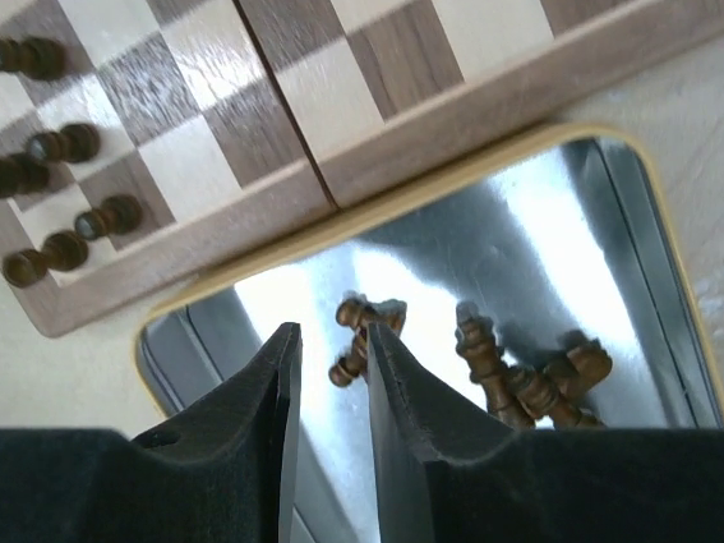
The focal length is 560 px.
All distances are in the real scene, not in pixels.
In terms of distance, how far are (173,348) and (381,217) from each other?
0.353 feet

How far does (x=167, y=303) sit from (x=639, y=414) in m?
0.19

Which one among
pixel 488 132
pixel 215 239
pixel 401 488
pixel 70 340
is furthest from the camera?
pixel 70 340

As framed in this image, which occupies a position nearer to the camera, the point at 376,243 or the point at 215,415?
the point at 215,415

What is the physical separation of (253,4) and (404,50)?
0.05m

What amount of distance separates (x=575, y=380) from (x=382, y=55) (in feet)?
0.46

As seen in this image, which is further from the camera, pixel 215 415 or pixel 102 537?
pixel 215 415

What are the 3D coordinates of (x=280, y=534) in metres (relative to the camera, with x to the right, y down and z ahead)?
(-0.015, 0.048, 0.100)

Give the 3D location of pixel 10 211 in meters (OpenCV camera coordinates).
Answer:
(-0.143, -0.024, 0.219)

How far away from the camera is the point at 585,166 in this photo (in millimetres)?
208

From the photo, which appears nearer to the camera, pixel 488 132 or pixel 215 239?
pixel 488 132

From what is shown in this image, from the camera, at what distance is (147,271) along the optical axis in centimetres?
21.8

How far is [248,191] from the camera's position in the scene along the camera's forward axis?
0.20 m

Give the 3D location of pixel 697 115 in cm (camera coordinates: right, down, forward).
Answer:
(12.1, -5.6, 20.3)

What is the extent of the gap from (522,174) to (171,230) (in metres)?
0.14

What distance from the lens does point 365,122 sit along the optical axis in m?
0.19

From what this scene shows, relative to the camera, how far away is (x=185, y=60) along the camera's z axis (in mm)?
193

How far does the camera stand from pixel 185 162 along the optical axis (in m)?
0.20

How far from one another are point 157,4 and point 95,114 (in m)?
0.05

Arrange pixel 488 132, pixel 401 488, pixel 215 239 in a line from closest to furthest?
pixel 401 488 → pixel 488 132 → pixel 215 239

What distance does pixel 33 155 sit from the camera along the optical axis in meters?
0.18

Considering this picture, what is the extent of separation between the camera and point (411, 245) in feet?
0.74

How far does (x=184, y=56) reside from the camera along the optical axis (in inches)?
7.58
